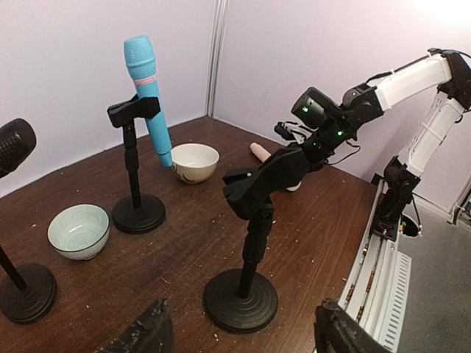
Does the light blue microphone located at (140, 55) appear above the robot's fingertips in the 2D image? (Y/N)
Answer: Y
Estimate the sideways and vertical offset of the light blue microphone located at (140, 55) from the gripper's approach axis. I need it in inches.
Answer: 5.7 in left; 5.0 in up
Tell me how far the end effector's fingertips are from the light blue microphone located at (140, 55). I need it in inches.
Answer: about 13.2 in
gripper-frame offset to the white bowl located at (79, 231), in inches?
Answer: 11.5 in left; 5.6 in down; 9.3 in forward
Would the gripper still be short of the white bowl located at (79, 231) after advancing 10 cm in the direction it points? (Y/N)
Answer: Y
